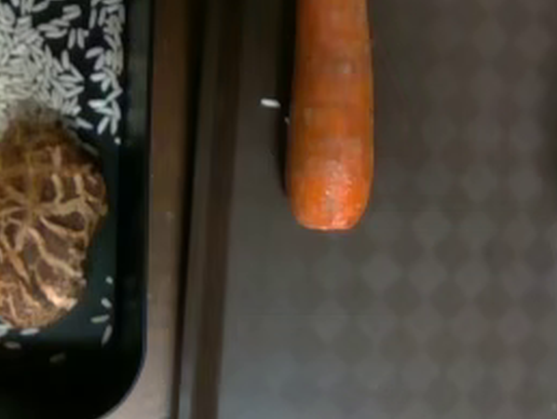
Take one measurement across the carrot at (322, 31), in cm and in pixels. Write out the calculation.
Actual size ≈ 2.3 cm
Endpoints: (296, 31), (368, 31)
Size in the image = 368 - 296 = 72 px
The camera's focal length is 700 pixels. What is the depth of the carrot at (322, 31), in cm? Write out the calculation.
Depth = focal length × actual size / size in the image = 700 × 2.3 / 72 = 22.4 cm
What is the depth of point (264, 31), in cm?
24.6
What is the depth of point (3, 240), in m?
0.213
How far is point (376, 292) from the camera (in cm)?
25.4
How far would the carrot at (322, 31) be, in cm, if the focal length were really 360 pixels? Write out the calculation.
Depth = focal length × actual size / size in the image = 360 × 2.3 / 72 = 11.5 cm
